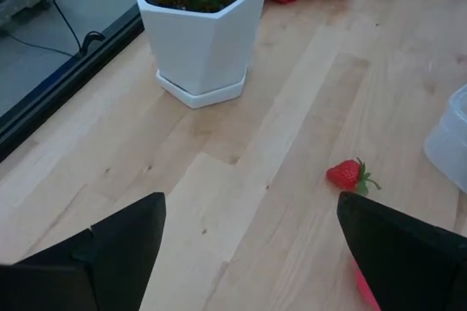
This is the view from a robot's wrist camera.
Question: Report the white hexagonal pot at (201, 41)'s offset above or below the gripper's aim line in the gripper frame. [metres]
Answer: The up/down move of the end effector in its own frame that lines it up with the white hexagonal pot at (201, 41) is 0.069 m up.

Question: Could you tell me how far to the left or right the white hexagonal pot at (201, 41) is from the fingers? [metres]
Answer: It's 0.039 m to the left.

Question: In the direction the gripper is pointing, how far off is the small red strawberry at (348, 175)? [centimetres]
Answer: Approx. 17.8 cm.

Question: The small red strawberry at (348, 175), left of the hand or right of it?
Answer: I'm going with right.

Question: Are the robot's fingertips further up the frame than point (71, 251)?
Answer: Yes.

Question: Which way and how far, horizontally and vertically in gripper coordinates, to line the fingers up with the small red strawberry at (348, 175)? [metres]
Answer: The gripper should go 0.117 m to the right and 0.064 m down.

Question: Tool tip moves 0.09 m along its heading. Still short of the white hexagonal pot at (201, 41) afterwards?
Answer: yes

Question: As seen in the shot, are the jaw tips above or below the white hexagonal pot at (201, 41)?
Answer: In the shot, the jaw tips are below the white hexagonal pot at (201, 41).

